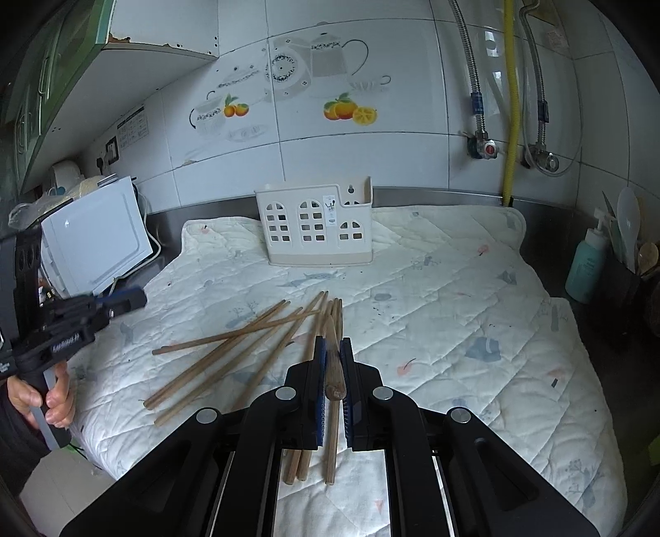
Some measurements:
closest to cam between the spot at pixel <187, 116> and the spot at pixel <475, 156>?
(a) the spot at pixel <475, 156>
(b) the spot at pixel <187, 116>
a
closest to cam between the spot at pixel <543, 272> and the spot at pixel <159, 177>?
(a) the spot at pixel <543, 272>
(b) the spot at pixel <159, 177>
a
closest to cam between the spot at pixel <545, 286> and the spot at pixel <162, 206>?
(a) the spot at pixel <545, 286>
(b) the spot at pixel <162, 206>
a
How far does the spot at pixel <504, 174> lie from the point of view of this shot?
(a) 9.2 cm
(b) 14.6 cm
(c) 23.3 cm
(d) 37.1 cm
d
What is the direct line distance between the spot at pixel <187, 116> and the spot at pixel <162, 206>?
(a) 42.8 cm
(b) 28.2 cm
b
